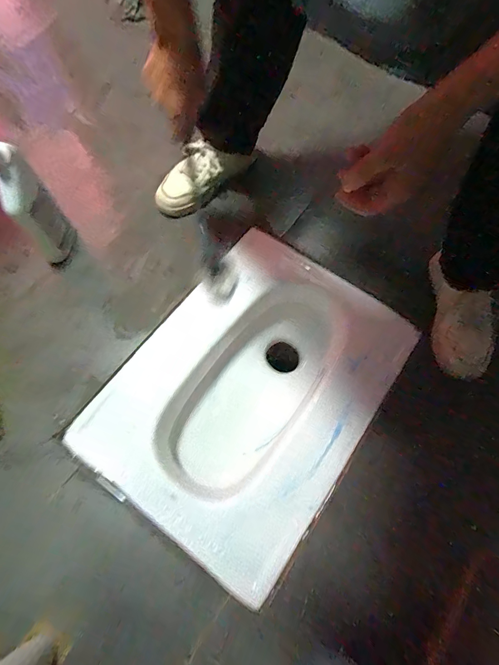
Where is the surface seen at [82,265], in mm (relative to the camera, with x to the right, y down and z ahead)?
(-323, -131, 698)

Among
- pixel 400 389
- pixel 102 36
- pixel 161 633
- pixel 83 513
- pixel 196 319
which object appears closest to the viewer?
pixel 161 633

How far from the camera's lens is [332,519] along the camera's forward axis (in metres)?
0.55

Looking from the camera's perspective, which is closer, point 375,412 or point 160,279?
point 375,412

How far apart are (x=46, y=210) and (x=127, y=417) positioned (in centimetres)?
38.5

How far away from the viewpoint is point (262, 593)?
510 millimetres

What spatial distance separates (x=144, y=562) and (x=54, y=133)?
977 mm

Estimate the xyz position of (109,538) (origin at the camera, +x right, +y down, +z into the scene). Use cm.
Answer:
(-20.8, 30.6, 53.5)

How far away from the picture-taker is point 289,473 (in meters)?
0.58

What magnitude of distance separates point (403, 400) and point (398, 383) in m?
0.03

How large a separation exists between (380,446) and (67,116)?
103.9 centimetres

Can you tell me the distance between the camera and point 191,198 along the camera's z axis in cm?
70.6

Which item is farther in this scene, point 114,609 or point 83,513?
point 83,513

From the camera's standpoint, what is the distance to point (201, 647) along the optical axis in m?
0.47

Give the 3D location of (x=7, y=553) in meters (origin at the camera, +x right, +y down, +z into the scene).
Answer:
(-0.338, 0.308, 0.502)

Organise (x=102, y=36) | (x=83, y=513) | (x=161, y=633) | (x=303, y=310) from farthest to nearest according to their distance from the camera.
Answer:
1. (x=102, y=36)
2. (x=303, y=310)
3. (x=83, y=513)
4. (x=161, y=633)

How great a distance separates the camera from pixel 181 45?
0.46 m

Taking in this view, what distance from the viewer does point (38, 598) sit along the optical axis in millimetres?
485

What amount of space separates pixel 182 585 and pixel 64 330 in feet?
1.50

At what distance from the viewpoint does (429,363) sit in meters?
0.60

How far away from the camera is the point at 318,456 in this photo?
584mm

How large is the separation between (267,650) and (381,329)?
0.50 meters

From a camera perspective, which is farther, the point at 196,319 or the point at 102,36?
the point at 102,36
